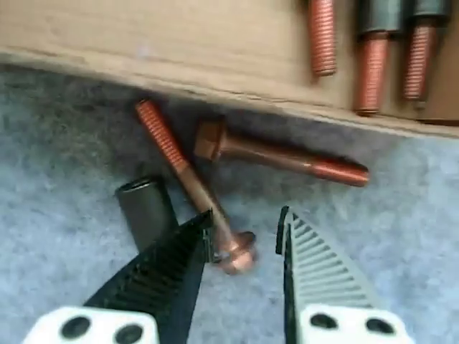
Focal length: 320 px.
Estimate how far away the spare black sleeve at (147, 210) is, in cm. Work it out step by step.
Actual size ≈ 1.7 cm
Edge pixels: (126, 220), (171, 201)
Size in pixels = √((171 - 126)² + (220 - 201)²) = 49 px
Distance from the camera = focal length × actual size / size in pixels = 320 × 1.7 / 49 = 11.1 cm
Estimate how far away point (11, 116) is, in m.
0.12
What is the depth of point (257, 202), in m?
0.13
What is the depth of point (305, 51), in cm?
12.5
